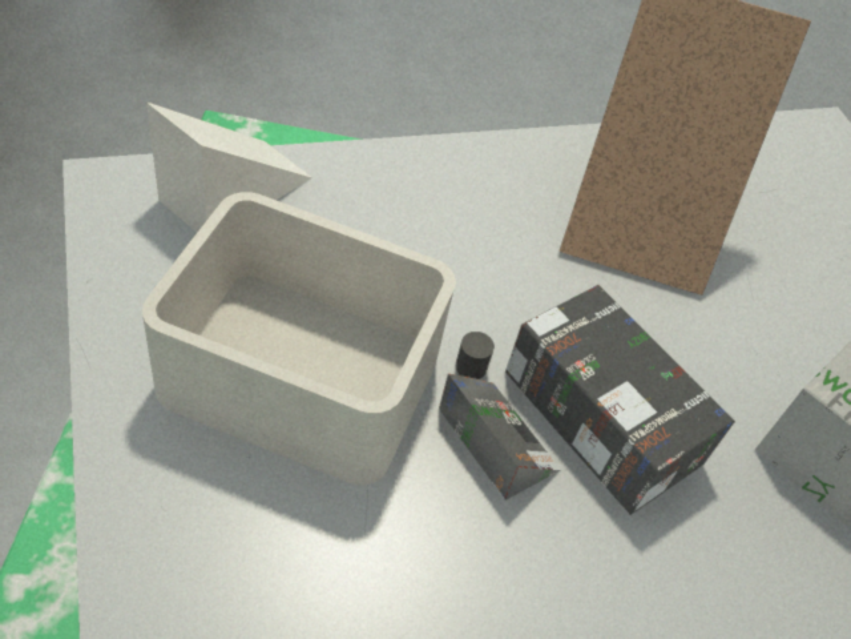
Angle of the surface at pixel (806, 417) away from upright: 0°
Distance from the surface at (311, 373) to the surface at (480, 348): 0.096 meters
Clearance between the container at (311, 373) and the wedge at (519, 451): 0.012 meters
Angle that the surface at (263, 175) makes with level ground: 90°
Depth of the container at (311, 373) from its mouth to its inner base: 0.063 meters
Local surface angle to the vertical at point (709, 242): 30°
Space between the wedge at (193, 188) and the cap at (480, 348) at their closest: 0.165 meters
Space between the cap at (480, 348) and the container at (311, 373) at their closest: 0.011 meters
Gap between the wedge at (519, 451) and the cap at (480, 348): 0.006 meters
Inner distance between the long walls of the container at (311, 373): 0.094 meters
